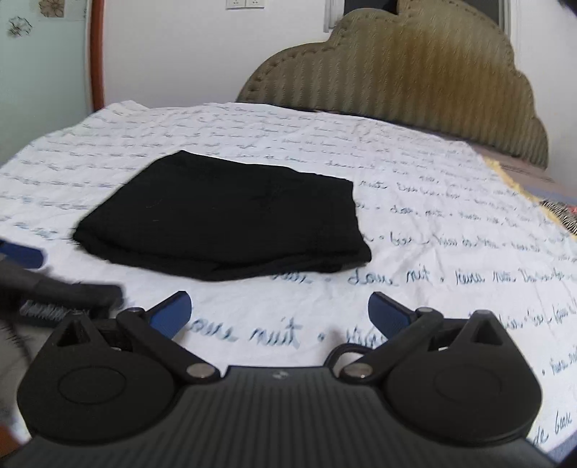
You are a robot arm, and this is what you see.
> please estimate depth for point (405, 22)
853 mm.
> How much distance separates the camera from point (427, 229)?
310 mm.
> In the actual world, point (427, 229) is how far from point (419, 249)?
53 mm.
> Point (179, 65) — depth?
1020 mm.
